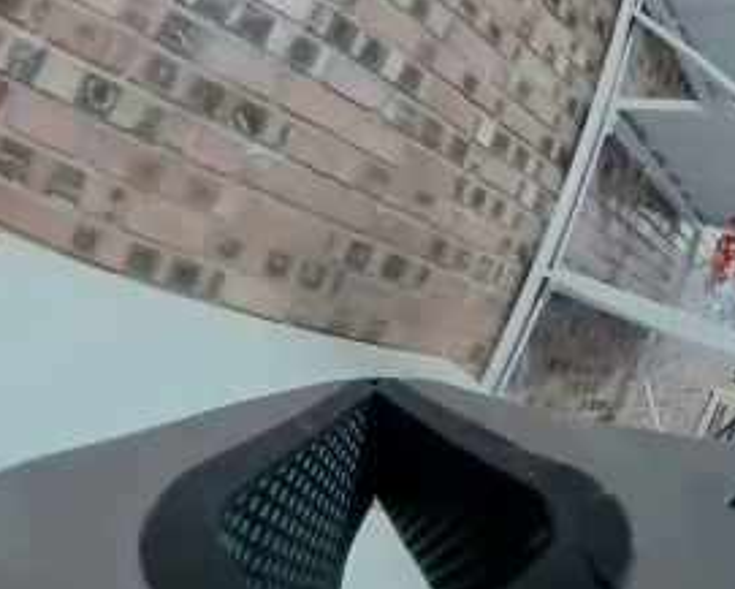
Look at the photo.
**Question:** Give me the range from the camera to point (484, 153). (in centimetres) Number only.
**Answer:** 75

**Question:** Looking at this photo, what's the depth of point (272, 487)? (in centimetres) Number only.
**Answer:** 8

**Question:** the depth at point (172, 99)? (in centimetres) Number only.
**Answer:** 47

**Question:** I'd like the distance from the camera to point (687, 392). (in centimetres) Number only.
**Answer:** 226

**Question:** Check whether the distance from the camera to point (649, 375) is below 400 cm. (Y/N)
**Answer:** Y

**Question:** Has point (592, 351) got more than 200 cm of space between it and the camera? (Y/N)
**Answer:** N

